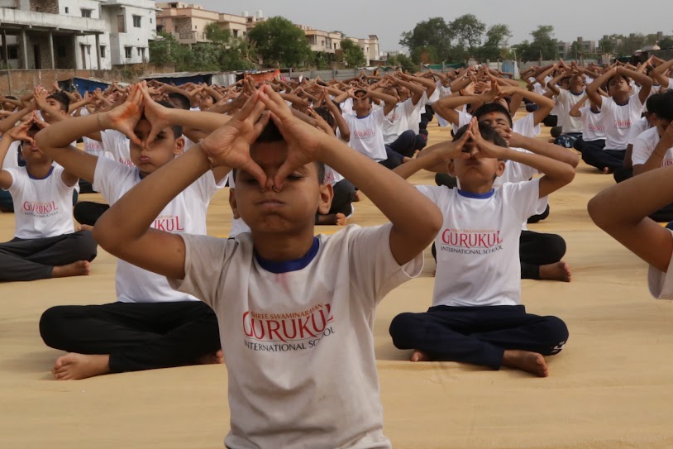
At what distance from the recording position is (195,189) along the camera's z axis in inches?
211

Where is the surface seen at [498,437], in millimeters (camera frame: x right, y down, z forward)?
(687, 893, 3844)

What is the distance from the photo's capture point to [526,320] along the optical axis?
4.90 metres

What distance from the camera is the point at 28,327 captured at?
20.5 feet

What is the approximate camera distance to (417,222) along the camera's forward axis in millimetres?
2716

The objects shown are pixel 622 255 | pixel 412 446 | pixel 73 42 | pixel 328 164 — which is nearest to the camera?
pixel 328 164

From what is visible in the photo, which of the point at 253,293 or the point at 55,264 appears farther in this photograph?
the point at 55,264

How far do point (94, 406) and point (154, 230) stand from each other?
1894 millimetres

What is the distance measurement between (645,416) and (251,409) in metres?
1.95

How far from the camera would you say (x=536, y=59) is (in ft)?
202

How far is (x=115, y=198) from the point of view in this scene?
5.26 meters

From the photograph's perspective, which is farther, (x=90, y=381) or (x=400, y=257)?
(x=90, y=381)

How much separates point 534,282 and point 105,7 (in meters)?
57.6

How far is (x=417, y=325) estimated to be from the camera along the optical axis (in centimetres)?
494

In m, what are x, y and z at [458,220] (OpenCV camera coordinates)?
(0.68, -0.02, 4.99)

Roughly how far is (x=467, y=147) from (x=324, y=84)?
11802 mm

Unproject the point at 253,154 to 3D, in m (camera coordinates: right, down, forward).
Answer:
(-0.26, -0.23, 2.88)

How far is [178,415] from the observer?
14.1 ft

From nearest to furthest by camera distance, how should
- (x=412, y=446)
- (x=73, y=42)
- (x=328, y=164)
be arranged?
(x=328, y=164)
(x=412, y=446)
(x=73, y=42)

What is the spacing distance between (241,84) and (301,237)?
666 cm

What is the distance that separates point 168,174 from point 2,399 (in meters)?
2.50

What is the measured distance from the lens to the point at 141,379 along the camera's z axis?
491 centimetres

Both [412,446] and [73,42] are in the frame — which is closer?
[412,446]
